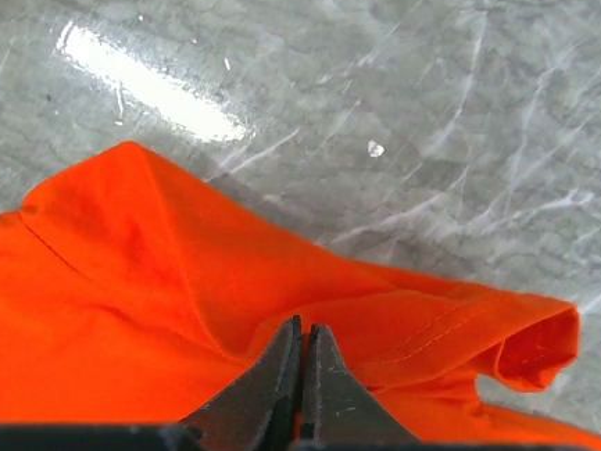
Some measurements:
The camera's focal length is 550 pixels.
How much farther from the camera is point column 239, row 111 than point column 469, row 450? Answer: ~19.1 centimeters.
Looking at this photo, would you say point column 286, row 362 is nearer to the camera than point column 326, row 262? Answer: Yes.
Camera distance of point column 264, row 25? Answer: ~22.1 centimeters.
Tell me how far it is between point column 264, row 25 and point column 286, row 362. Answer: ~15.4 centimeters.
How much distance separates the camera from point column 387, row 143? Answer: ~23.2 centimeters.
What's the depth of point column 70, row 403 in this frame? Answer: ~21.6 centimeters.
